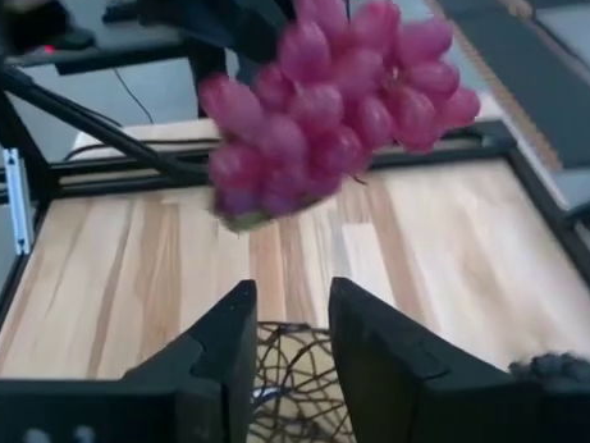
### What's the distance to point (250, 187) from the camera position?
a) 136 millimetres
b) 50 millimetres
c) 31 millimetres
d) 83 millimetres
a) 136 millimetres

### Okay, how far behind point (252, 185) does point (297, 293) sit?
a) 654 millimetres
b) 228 millimetres
c) 1109 millimetres
d) 386 millimetres
d) 386 millimetres

### What distance separates point (417, 245) from the camera?
a) 1115 millimetres
b) 2177 millimetres
c) 4249 millimetres
d) 571 millimetres
d) 571 millimetres

### So which is further, point (201, 141) or point (275, 396)?
a) point (275, 396)
b) point (201, 141)
b) point (201, 141)

